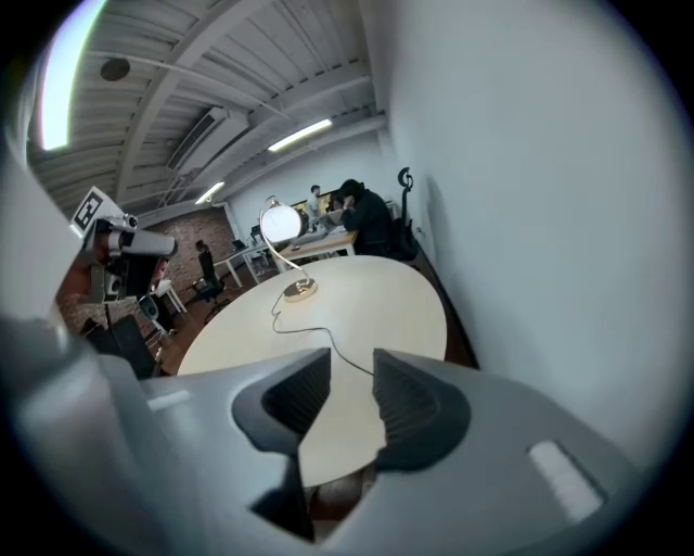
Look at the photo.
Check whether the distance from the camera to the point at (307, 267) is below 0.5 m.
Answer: no
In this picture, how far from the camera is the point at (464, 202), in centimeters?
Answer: 71 cm
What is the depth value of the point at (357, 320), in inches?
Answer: 17 in
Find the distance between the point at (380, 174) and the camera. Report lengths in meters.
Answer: 3.33 m
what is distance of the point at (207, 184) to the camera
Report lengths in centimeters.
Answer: 324 cm
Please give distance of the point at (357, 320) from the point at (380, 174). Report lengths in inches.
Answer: 149 in
